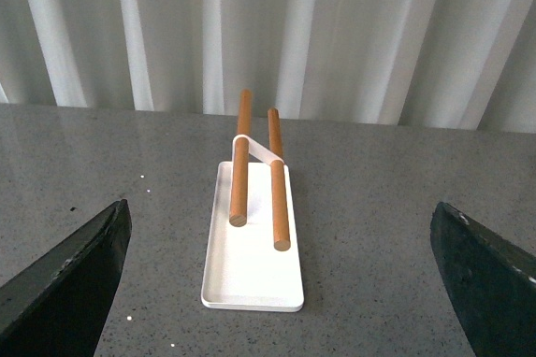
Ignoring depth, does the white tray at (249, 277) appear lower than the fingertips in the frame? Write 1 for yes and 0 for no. 1
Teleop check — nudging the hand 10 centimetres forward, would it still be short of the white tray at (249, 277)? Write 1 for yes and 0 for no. 1
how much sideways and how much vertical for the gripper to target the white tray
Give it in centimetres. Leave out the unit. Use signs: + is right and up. 0, -26
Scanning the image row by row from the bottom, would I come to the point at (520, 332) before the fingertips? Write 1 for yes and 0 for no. 1
